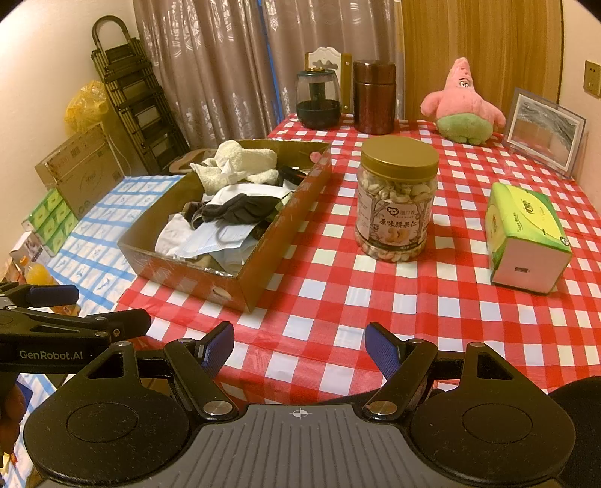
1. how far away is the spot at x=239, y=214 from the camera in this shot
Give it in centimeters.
34.2 centimeters.
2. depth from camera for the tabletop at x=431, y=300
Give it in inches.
11.8 inches.
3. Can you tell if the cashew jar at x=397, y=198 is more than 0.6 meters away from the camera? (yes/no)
No.
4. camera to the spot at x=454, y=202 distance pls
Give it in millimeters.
425 millimeters.
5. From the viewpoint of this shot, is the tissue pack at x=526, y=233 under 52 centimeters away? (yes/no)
Yes.
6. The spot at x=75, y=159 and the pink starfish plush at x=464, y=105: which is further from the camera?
The spot at x=75, y=159.
